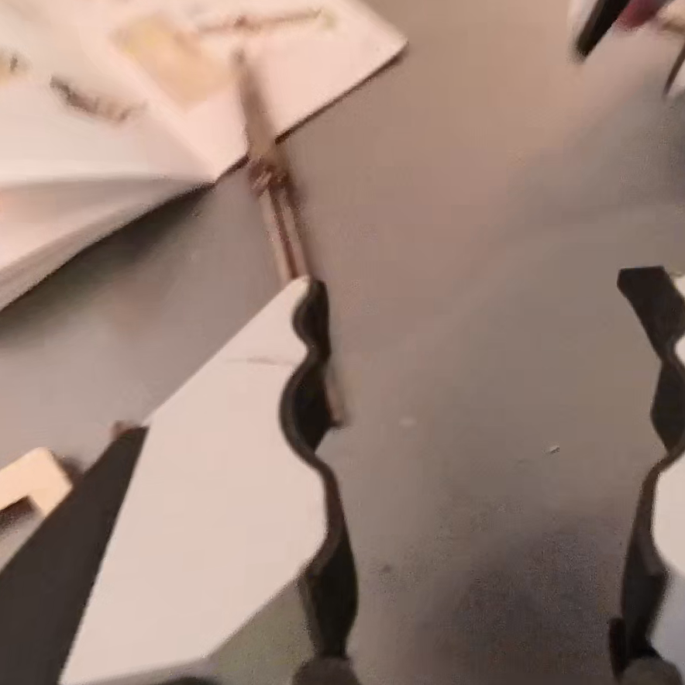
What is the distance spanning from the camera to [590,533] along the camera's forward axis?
17.3cm

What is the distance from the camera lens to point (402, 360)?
0.648 ft

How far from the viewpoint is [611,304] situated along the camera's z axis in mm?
197

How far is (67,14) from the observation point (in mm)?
248

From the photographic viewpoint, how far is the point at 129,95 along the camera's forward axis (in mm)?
235

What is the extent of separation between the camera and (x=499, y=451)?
184mm

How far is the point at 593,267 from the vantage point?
0.663ft
